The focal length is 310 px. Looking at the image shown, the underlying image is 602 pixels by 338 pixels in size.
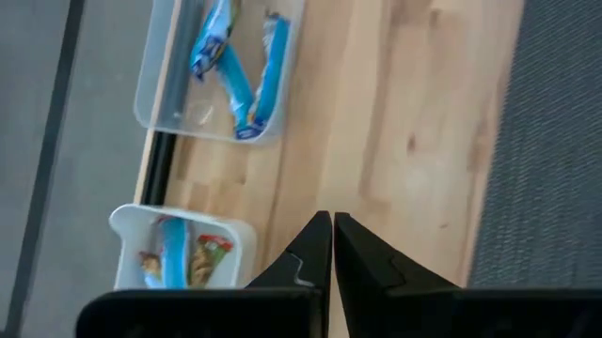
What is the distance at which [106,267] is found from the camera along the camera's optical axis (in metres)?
1.276

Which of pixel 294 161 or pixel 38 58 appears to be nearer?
pixel 294 161

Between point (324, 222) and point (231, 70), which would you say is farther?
point (231, 70)

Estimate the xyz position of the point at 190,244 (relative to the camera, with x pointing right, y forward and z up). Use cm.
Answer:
(-12.9, 34.6, -8.3)

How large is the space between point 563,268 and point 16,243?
188.2cm

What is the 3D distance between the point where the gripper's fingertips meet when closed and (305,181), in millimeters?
242

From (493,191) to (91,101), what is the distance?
5.132 ft

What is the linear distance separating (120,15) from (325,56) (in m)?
1.413

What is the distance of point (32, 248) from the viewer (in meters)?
1.337

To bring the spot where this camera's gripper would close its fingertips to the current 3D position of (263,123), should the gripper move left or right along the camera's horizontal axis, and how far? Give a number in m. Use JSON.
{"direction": "left", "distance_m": 0.054}

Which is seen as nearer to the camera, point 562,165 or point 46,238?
point 562,165

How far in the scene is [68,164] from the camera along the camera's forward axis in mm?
1336

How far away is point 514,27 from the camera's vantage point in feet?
1.070

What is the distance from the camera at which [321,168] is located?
13.75 inches

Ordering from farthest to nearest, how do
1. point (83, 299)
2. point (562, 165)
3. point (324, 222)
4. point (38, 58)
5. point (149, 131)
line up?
point (38, 58), point (83, 299), point (149, 131), point (562, 165), point (324, 222)

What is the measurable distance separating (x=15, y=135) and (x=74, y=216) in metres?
0.494

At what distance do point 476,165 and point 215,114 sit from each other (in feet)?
0.984

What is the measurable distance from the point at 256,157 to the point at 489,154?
0.257 meters

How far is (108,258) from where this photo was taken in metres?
1.277

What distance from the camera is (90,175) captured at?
4.314 feet

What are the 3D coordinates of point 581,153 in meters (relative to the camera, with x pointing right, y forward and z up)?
(0.286, 0.309, 0.019)

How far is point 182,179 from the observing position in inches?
14.72

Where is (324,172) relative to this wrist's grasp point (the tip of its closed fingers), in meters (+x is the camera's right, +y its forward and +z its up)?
(0.013, 0.239, 0.019)

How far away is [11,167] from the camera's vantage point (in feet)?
4.524

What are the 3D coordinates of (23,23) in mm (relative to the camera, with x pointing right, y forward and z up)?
(-1312, 1419, 696)

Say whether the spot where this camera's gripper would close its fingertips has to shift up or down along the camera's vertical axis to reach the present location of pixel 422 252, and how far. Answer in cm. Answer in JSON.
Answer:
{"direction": "down", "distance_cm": 6.8}

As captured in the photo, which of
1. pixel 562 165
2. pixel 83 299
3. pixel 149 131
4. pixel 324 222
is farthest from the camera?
pixel 83 299
